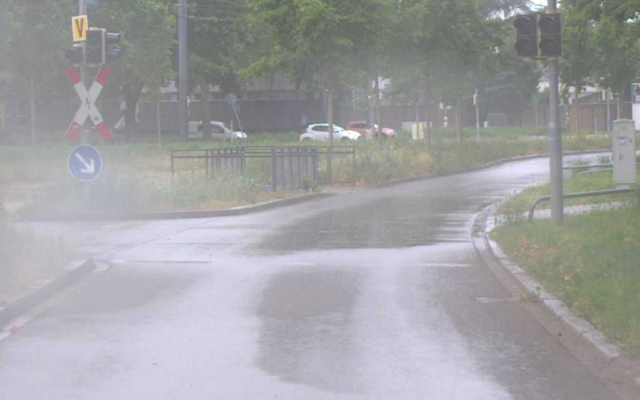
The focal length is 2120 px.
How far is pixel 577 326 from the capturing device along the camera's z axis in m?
16.7

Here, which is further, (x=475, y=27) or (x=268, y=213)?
(x=475, y=27)

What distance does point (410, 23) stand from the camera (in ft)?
173

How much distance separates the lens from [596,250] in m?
22.4

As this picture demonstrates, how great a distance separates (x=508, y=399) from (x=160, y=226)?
22807 mm

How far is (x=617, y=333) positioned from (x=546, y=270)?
6532 millimetres

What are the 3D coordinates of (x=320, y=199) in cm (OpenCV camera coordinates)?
(2, -1, 4228)

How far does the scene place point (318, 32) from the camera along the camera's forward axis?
174 feet

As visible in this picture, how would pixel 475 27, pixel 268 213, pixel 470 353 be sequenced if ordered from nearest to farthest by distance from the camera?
pixel 470 353 → pixel 268 213 → pixel 475 27

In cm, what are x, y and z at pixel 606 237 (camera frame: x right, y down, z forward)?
(328, 43, 2429)

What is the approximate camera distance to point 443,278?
21669mm

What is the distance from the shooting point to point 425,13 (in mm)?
59228

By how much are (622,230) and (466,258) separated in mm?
1853

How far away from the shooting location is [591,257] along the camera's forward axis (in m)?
22.1

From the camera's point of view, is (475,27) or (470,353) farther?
(475,27)

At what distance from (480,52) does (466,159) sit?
6870 mm

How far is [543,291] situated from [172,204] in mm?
15850

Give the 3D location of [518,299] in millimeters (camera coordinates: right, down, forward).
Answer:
(1791, 893, 19222)

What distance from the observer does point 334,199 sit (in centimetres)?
4263

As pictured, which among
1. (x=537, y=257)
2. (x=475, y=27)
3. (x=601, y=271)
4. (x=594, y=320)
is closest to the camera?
(x=594, y=320)

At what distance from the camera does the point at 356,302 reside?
1886 cm

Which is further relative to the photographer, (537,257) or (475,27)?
(475,27)

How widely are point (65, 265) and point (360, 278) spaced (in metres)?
3.08
